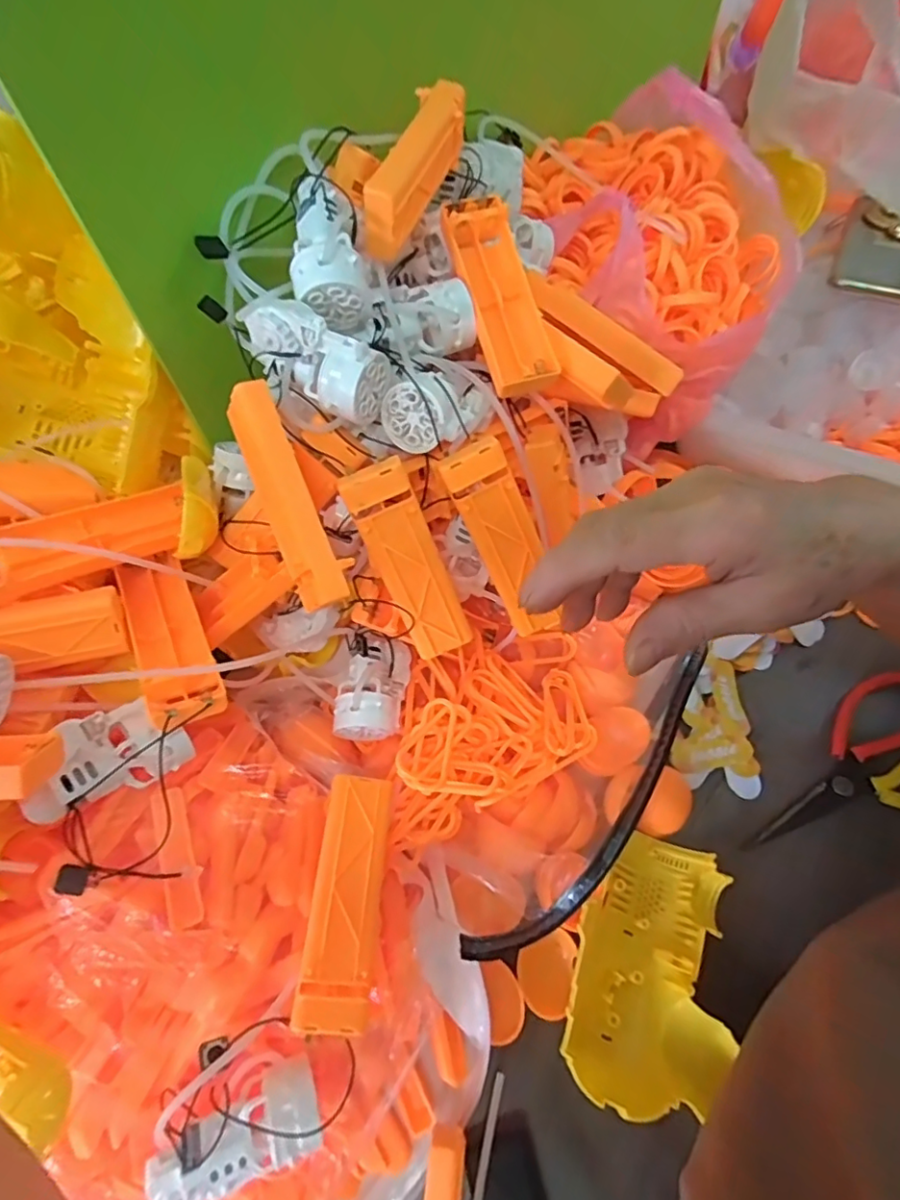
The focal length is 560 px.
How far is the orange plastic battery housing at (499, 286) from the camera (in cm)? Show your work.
Opposite edges: (467, 202), (532, 392)
True size: about 10.8 cm
Apparent size = sqrt((532 - 467)^2 + (392 - 202)^2) = 201 px
Distance from the camera = focal length * true size / apparent size = 560 * 10.8 / 201 = 30.1 cm
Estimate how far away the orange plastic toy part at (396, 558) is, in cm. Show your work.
Opposite edges: (366, 467), (449, 652)
True size: about 10.4 cm
Apparent size = sqrt((449 - 366)^2 + (652 - 467)^2) = 203 px
Distance from the camera = focal length * true size / apparent size = 560 * 10.4 / 203 = 28.7 cm
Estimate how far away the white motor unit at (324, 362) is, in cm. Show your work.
Opposite edges: (239, 310), (383, 401)
True size: about 8.1 cm
Apparent size = sqrt((383 - 239)^2 + (401 - 310)^2) = 170 px
Distance from the camera = focal length * true size / apparent size = 560 * 8.1 / 170 = 26.7 cm
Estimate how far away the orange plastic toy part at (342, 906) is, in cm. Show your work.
Opposite edges: (369, 778), (326, 1035)
True size: about 12.7 cm
Apparent size = sqrt((369 - 326)^2 + (1035 - 778)^2) = 261 px
Distance from the camera = focal length * true size / apparent size = 560 * 12.7 / 261 = 27.2 cm
